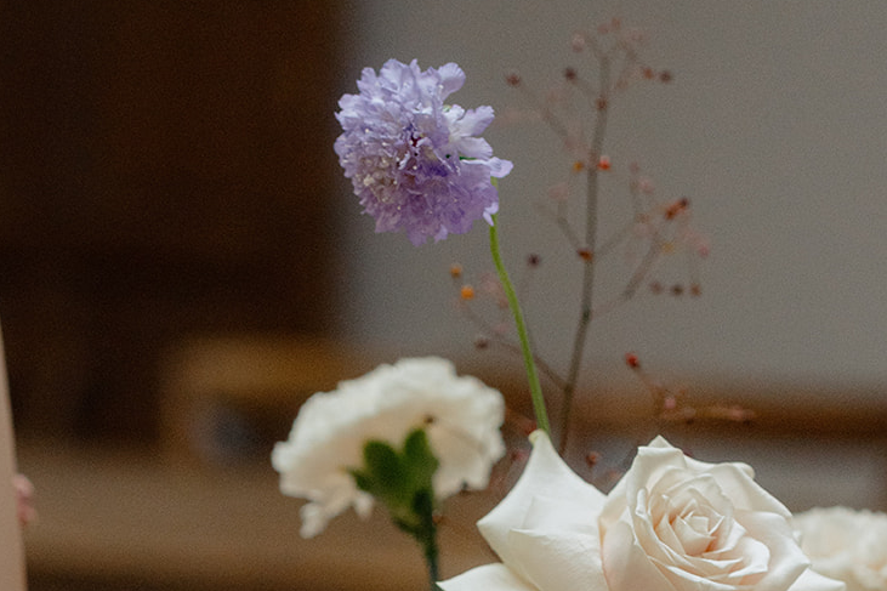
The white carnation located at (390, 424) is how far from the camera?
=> 99.7 cm.
